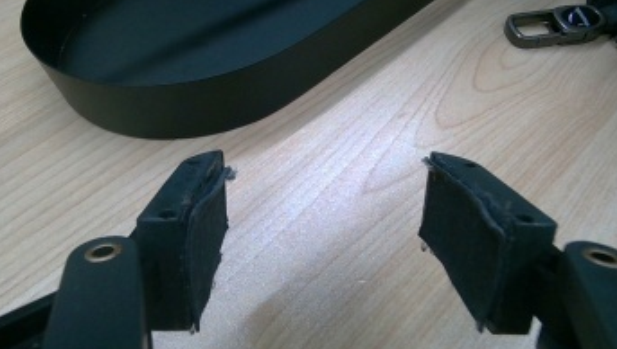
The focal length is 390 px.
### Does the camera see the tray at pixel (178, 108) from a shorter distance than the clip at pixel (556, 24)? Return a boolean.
true

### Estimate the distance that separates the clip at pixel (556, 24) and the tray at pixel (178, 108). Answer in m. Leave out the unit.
0.181

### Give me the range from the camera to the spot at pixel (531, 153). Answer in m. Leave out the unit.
0.154

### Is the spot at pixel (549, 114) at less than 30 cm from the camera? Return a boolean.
true

